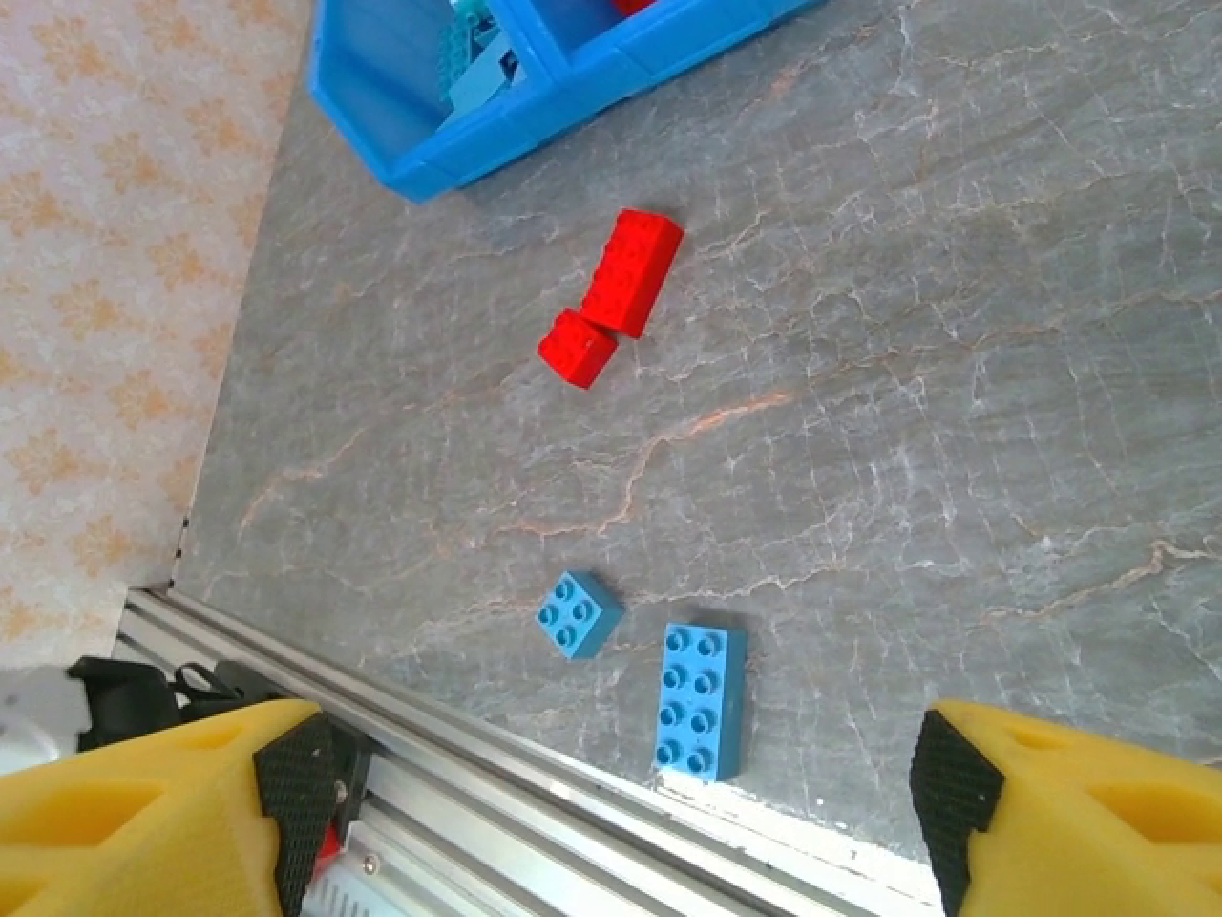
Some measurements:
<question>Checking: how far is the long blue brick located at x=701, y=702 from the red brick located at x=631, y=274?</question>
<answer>0.215 m</answer>
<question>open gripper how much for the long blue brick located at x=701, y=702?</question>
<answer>0.036 m</answer>
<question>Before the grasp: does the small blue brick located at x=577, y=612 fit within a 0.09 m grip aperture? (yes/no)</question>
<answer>Yes</answer>
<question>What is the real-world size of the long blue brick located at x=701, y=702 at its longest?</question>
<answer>0.062 m</answer>
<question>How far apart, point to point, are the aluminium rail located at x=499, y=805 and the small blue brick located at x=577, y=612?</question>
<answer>0.124 m</answer>
